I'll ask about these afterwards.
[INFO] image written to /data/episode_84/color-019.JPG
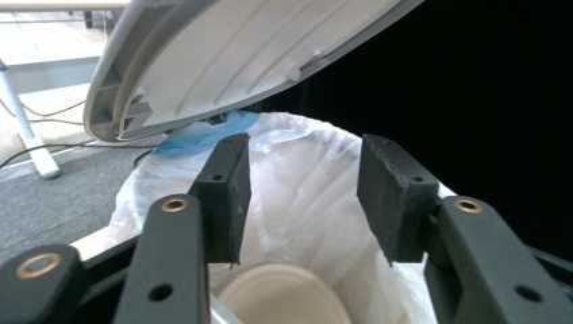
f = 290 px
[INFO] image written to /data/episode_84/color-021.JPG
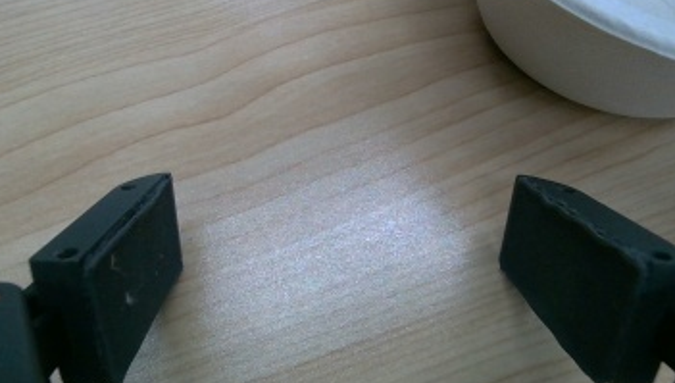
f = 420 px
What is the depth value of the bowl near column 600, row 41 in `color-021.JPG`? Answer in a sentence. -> The depth is 9.2 cm.
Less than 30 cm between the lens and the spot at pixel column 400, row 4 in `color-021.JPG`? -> Yes.
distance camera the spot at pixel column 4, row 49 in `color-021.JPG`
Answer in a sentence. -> It's 12.7 cm away.
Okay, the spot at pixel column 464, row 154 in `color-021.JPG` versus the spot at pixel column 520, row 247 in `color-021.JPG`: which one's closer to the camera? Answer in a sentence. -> It's the spot at pixel column 520, row 247 in `color-021.JPG`.
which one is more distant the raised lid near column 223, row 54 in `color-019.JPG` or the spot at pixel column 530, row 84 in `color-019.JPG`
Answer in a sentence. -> The spot at pixel column 530, row 84 in `color-019.JPG` is deeper.
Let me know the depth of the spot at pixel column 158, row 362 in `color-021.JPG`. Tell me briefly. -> 9.0 cm or so.
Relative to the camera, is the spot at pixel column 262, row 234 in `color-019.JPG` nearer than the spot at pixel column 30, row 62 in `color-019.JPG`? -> Yes.
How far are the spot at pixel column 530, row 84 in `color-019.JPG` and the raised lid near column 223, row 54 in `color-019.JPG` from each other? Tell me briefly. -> approx 55.8 cm
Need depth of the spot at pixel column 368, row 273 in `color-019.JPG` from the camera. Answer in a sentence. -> The depth is 26.3 cm.
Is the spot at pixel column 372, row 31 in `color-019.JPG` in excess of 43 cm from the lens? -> No.
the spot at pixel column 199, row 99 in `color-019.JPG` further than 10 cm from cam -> Yes.
